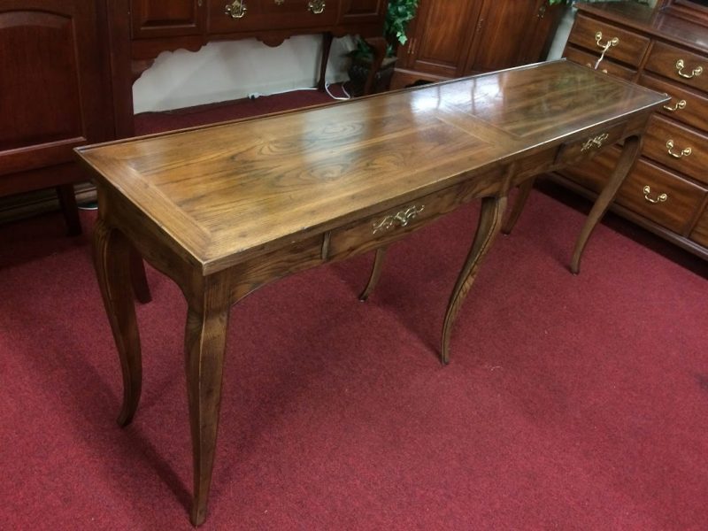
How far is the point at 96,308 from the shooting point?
1.82 m

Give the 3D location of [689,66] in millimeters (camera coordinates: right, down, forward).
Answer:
(1303, -771, 2385)

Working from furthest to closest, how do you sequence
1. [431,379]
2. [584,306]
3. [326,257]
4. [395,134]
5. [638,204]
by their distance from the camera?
[638,204], [584,306], [431,379], [395,134], [326,257]

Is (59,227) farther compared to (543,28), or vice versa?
(543,28)

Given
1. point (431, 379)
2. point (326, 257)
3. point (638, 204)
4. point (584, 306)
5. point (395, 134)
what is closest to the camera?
point (326, 257)

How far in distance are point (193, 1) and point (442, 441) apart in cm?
172

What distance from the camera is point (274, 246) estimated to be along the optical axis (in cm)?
101

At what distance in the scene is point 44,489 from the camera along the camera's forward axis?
134 centimetres

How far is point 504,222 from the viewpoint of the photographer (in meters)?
2.63

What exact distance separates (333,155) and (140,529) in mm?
894

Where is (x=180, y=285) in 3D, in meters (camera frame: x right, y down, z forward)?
(-0.29, 0.03, 1.02)

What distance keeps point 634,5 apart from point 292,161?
2.35 m

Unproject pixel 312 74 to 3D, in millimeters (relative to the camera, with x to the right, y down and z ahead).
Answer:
(-238, -1104, 3557)

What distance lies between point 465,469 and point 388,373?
1.18ft

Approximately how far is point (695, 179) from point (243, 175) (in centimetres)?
209

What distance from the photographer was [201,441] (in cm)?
116

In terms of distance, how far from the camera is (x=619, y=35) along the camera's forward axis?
2.54 meters

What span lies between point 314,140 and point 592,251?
5.60 ft

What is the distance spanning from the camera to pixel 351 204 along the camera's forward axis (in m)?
1.13

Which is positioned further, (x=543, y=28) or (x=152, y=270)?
(x=543, y=28)

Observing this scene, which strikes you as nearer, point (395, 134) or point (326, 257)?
point (326, 257)

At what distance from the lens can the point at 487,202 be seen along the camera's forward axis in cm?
159

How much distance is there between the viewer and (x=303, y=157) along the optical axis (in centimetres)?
127
